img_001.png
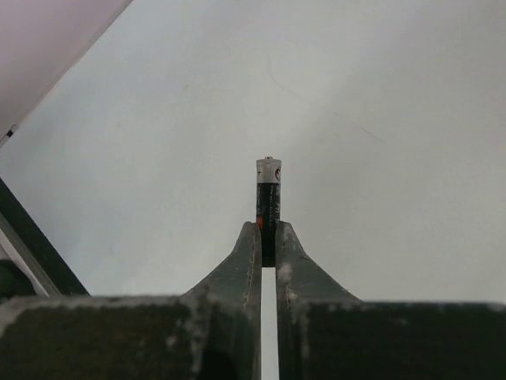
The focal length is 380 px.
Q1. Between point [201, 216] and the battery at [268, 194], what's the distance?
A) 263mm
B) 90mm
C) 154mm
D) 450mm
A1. A)

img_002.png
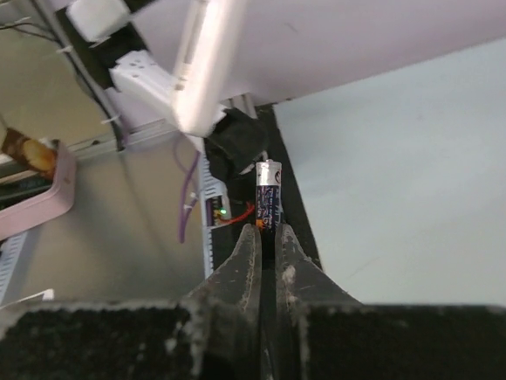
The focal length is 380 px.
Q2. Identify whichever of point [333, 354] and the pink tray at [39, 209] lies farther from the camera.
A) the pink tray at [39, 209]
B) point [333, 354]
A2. A)

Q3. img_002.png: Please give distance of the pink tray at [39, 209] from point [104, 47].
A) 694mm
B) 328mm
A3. B)

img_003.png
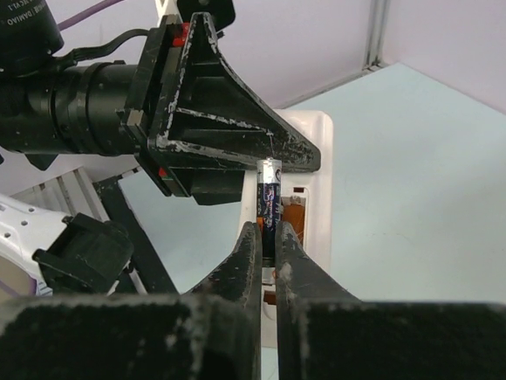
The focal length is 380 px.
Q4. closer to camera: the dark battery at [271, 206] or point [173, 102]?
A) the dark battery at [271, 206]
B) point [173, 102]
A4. A)

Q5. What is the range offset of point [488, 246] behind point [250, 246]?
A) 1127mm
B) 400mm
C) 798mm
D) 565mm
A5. B)

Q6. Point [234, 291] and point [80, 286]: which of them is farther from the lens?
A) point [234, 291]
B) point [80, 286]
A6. B)

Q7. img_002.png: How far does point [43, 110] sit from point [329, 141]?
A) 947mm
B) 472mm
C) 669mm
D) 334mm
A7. A)

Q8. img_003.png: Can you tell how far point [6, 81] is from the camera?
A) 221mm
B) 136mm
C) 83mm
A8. A)

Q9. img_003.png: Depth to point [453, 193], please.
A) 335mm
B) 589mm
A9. B)

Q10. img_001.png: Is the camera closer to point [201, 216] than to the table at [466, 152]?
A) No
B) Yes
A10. A)

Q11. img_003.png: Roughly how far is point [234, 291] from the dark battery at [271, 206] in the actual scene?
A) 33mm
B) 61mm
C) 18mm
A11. B)

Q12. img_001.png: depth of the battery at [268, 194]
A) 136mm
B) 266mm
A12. A)

